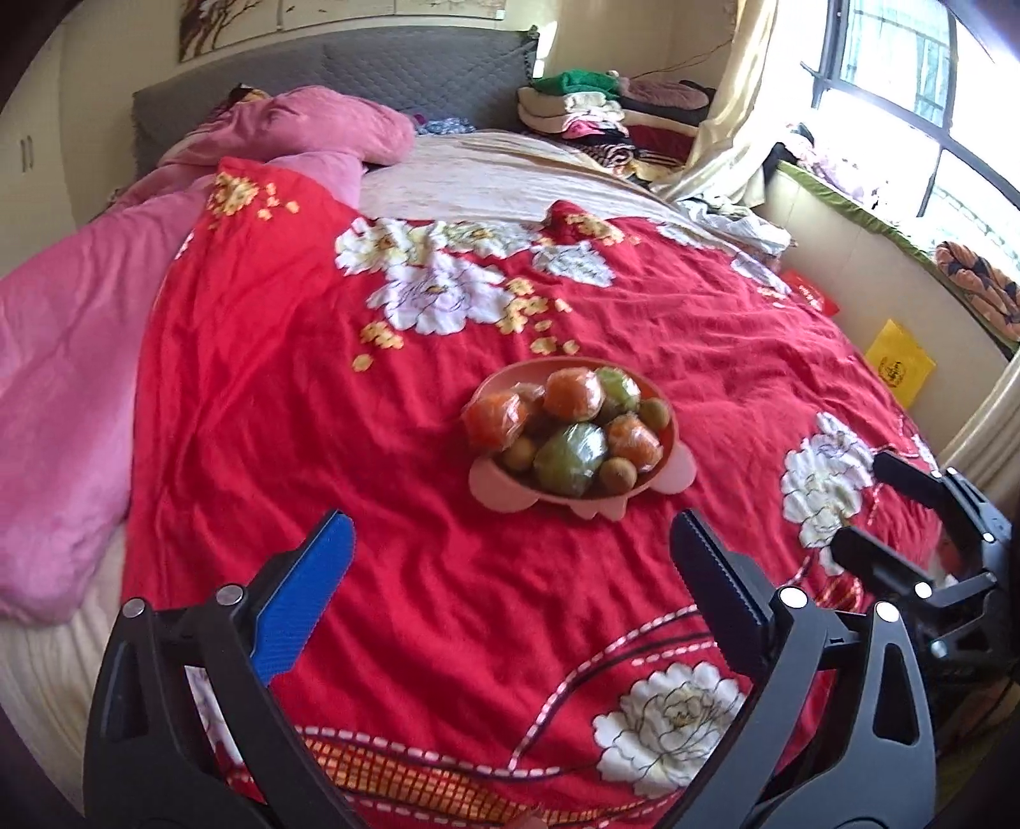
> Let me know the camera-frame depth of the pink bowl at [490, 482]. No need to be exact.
Estimated at 0.24 m.
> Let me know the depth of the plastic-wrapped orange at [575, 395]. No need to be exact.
Estimated at 0.26 m.
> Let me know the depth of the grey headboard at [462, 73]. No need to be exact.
Estimated at 1.41 m.
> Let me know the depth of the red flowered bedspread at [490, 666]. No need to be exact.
Estimated at 0.18 m.
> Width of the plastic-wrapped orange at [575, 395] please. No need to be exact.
Probably around 0.04 m.
